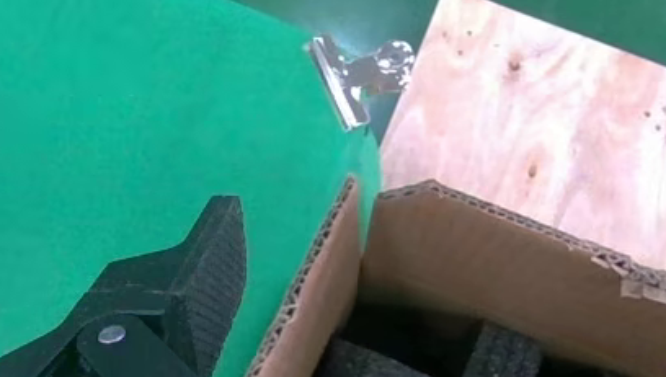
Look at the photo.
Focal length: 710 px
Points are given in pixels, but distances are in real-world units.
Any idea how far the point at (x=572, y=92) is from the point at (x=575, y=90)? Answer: 3 millimeters
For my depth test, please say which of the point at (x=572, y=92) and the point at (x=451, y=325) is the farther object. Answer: the point at (x=572, y=92)
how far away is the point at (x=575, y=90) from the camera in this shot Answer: 510 millimeters
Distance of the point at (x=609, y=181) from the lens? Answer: 495 millimeters
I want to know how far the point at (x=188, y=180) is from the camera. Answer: 515 millimeters
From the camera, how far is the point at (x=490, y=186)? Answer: 496 millimeters
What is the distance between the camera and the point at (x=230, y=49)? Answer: 537 millimeters
